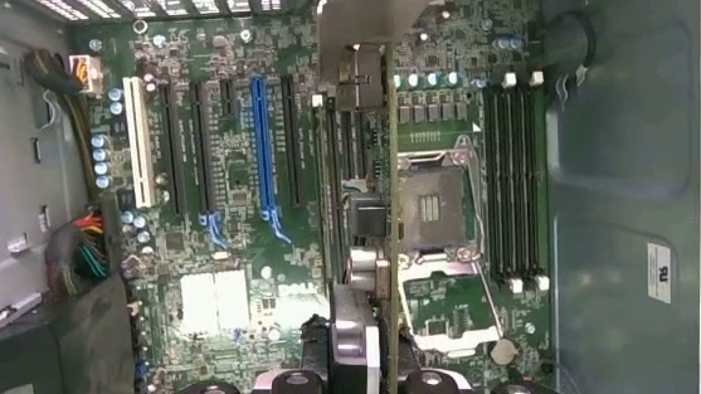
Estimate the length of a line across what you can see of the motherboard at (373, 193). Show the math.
Actual size ≈ 30.1 cm
Endpoints: (122, 229), (542, 170)
Size in pixels = √((542 − 122)² + (229 − 170)²) = 424 px
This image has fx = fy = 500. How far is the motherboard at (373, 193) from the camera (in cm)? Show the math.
Depth = focal length × actual size / size in pixels = 500 × 30.1 / 424 = 35.5 cm
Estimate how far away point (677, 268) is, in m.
0.242
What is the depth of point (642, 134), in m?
0.262
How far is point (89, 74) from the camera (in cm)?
31.0
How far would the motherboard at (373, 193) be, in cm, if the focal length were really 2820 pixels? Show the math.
Depth = focal length × actual size / size in pixels = 2820 × 30.1 / 424 = 200.2 cm
